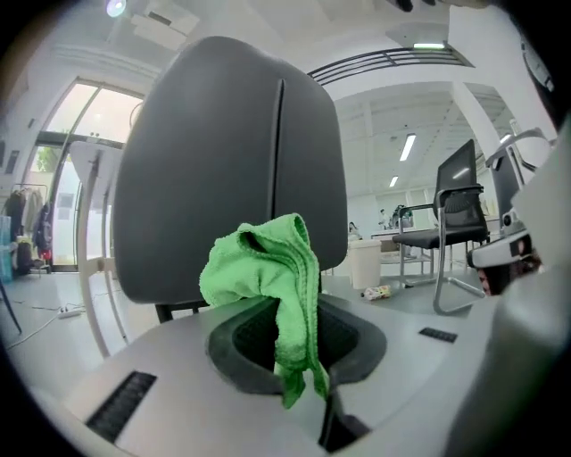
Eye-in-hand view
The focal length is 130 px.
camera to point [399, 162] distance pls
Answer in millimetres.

Looks like 3368 mm.

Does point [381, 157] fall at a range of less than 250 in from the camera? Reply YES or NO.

YES

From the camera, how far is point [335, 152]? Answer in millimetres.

231 mm, roughly.

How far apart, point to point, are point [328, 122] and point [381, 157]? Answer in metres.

4.431 m

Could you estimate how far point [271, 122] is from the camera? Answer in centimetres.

15.7 cm from the camera.

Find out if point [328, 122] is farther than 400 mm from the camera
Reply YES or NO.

NO

